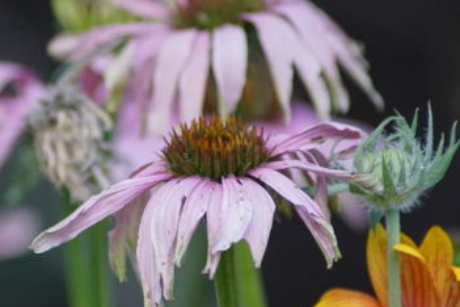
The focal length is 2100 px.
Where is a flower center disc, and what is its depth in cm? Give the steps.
Pixel: (215, 148)
Edges: (163, 151), (265, 146)
Apparent span = sqrt((265 - 163)^2 + (151 - 146)^2) = 102 px
True span ≈ 2.6 cm
Distance = focal length * true span / apparent span = 2100 * 2.6 / 102 = 53.5 cm
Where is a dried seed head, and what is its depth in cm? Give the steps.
Pixel: (72, 142)
Edges: (57, 87), (87, 197)
Apparent span = sqrt((87 - 57)^2 + (197 - 87)^2) = 114 px
True span ≈ 3.3 cm
Distance = focal length * true span / apparent span = 2100 * 3.3 / 114 = 60.8 cm
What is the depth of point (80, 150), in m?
0.61
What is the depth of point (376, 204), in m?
0.50
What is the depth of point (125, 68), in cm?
63.8
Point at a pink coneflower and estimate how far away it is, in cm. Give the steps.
Pixel: (209, 192)
Edges: (36, 249), (358, 137)
Apparent span = sqrt((358 - 36)^2 + (249 - 137)^2) = 341 px
True span ≈ 8.3 cm
Distance = focal length * true span / apparent span = 2100 * 8.3 / 341 = 51.1 cm
